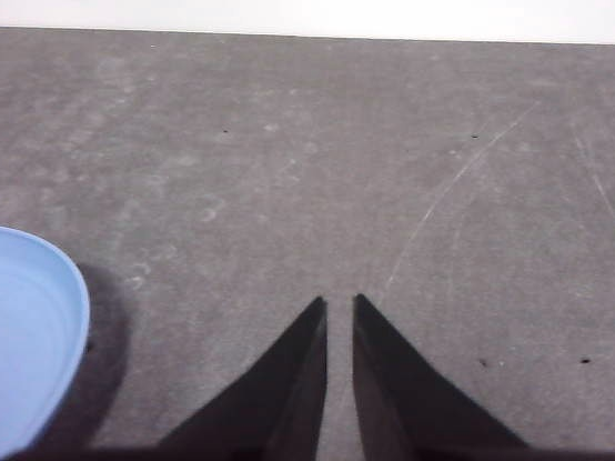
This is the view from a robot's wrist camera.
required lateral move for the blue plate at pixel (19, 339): left
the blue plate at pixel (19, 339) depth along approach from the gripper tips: 10.0 cm
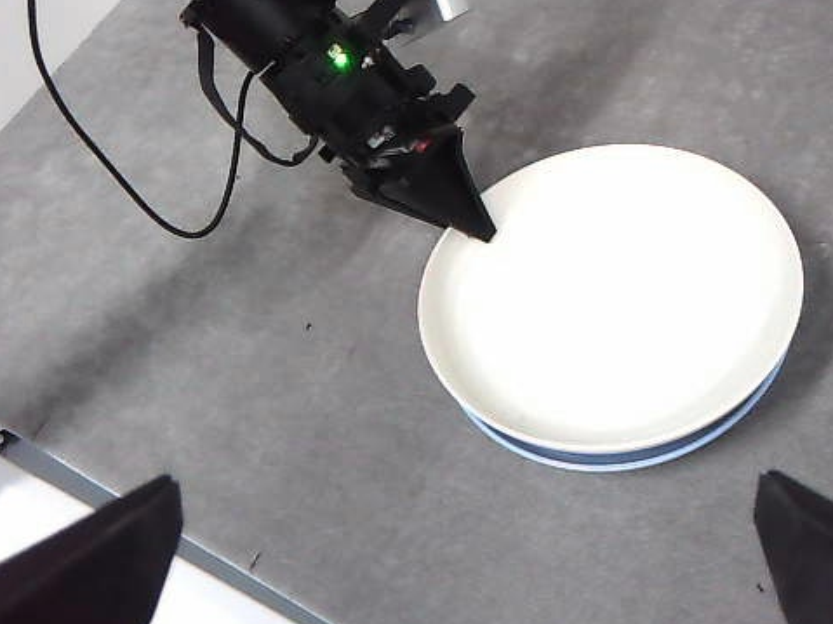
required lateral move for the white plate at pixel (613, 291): right
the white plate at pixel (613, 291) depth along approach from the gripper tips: 32.2 cm
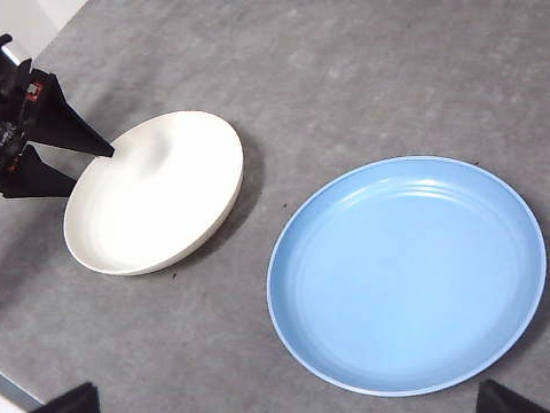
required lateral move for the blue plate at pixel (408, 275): right
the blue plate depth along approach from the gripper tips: 25.7 cm
